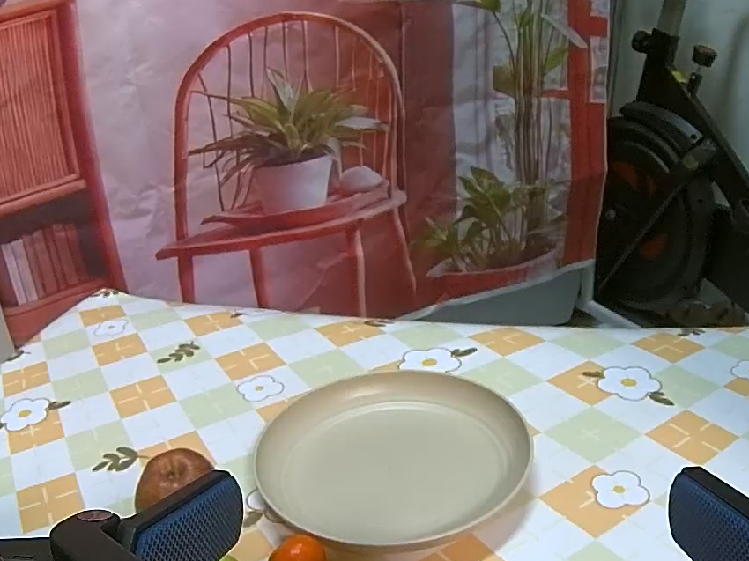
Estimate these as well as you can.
Sweeping your eyes across from the right edge, would the red apple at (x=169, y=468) be seen after or before the midpoint?
Answer:
after
If the image were mistakenly rotated 180 degrees, which side of centre would the red apple land on, left or right?
Answer:
right
